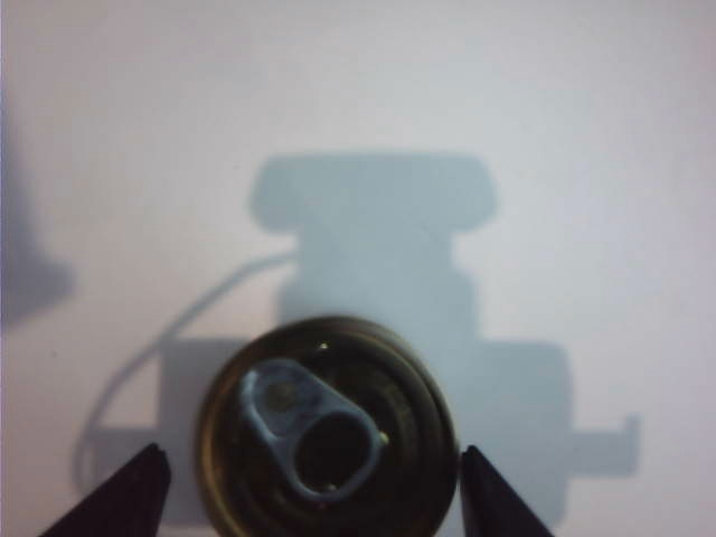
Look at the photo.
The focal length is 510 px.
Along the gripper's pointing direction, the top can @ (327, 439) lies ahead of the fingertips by 10 mm.
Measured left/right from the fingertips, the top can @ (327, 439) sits 1 mm to the right.
